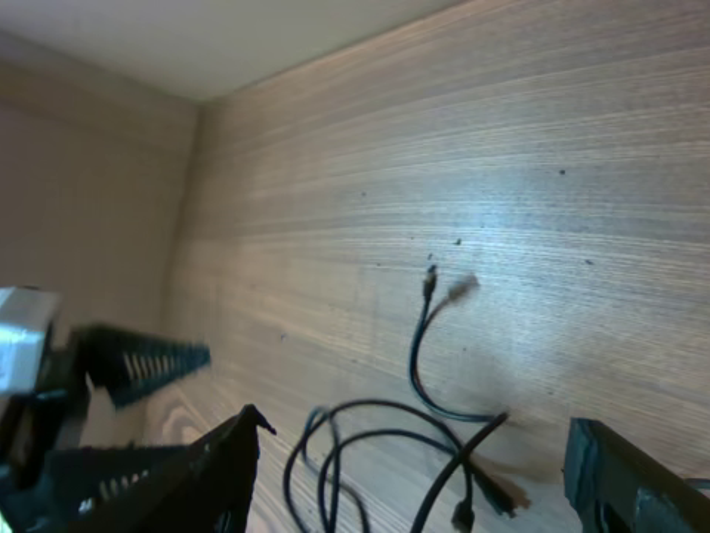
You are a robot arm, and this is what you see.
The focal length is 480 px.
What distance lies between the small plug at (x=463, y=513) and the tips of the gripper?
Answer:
about 35.2 cm
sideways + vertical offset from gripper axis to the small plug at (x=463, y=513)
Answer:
right 3.7 cm / down 28.3 cm
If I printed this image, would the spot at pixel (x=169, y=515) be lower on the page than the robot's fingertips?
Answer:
yes
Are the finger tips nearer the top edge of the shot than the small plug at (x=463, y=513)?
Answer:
yes
